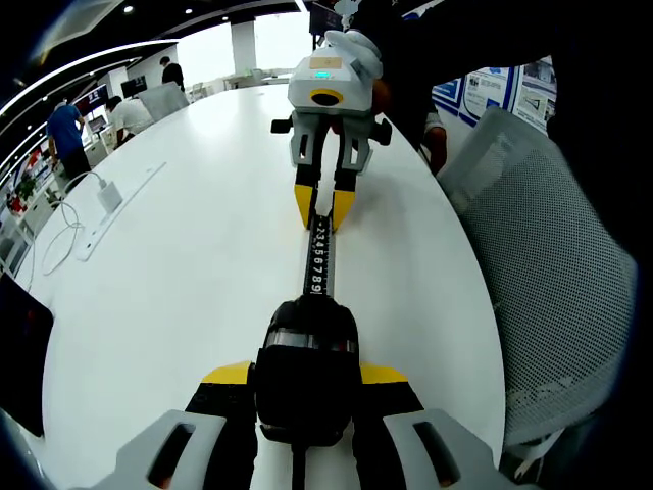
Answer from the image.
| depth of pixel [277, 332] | 8.1 cm |
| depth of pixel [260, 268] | 20.9 cm |
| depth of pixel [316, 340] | 7.8 cm |
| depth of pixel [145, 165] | 39.5 cm |
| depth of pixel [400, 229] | 24.7 cm |
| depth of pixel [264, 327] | 17.2 cm |
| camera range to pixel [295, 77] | 12.1 cm |
